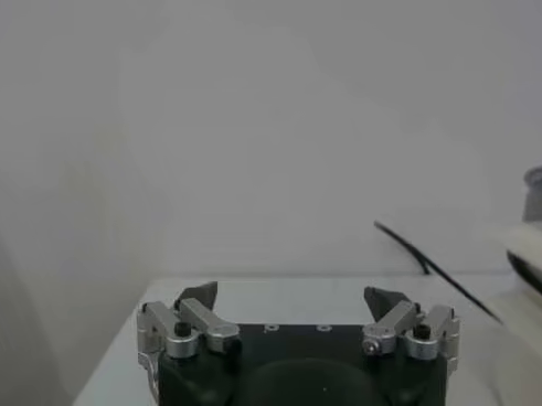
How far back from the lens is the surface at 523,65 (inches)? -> I'd estimate 20.1 in.
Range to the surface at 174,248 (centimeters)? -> About 57.2 cm from the camera.
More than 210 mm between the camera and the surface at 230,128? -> yes
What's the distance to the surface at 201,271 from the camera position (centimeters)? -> It's about 58.4 cm away.
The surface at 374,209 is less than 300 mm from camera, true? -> no
